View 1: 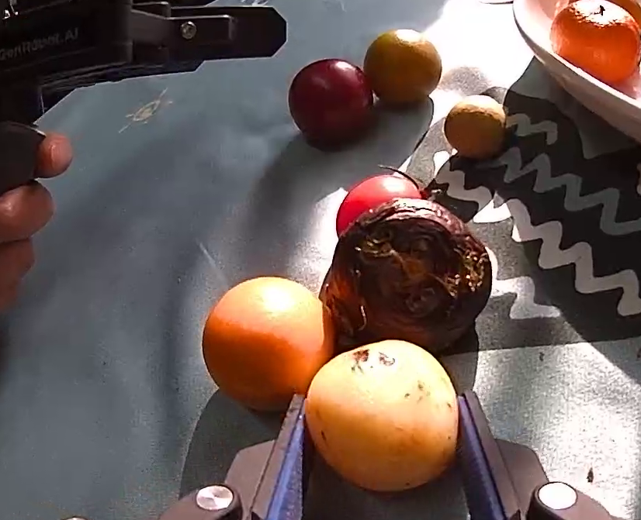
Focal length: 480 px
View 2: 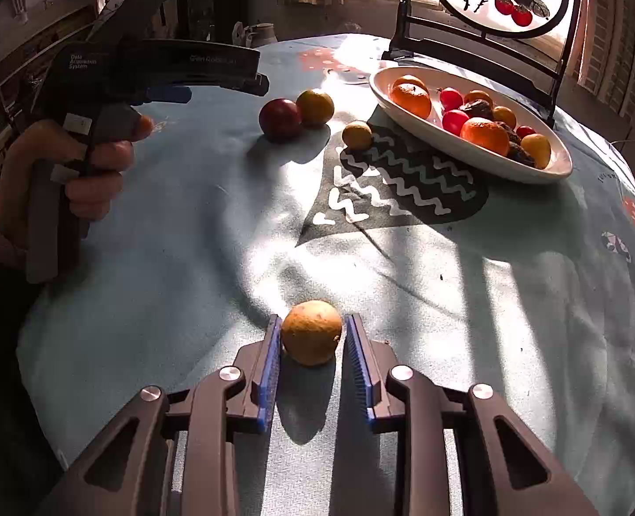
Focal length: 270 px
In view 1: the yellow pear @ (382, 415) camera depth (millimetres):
95
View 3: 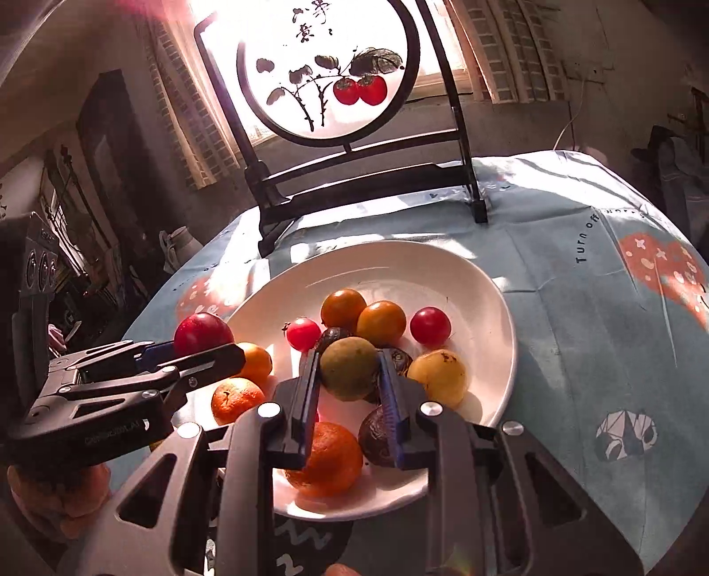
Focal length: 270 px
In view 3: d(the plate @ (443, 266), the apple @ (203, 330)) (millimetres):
197
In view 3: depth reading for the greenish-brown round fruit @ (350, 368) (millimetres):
105
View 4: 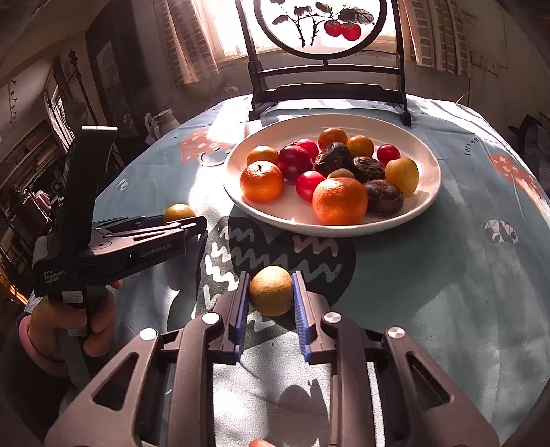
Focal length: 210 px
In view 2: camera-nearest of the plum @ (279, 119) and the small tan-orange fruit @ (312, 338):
small tan-orange fruit
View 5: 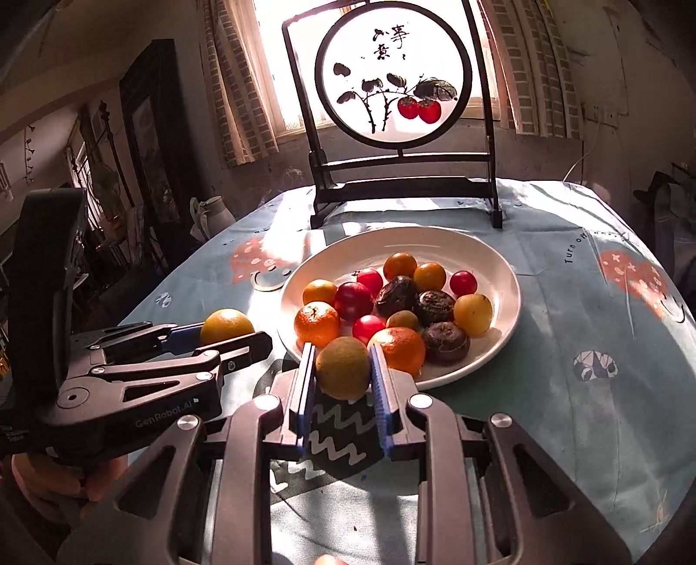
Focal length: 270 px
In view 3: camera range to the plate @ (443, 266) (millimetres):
233
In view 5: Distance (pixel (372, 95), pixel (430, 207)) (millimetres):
247
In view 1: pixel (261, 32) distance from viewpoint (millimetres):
151
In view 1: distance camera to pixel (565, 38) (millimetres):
173
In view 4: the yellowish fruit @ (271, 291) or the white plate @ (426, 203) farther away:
white plate
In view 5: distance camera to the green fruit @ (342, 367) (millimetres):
104
